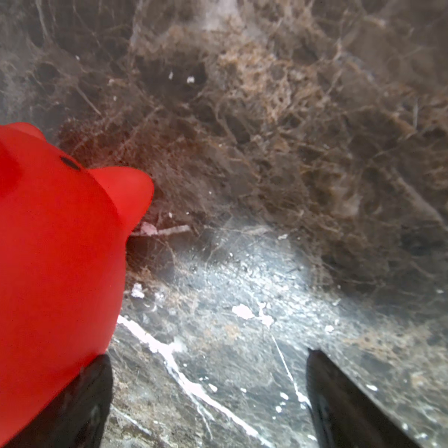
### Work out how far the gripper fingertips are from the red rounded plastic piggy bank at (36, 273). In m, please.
roughly 0.066 meters

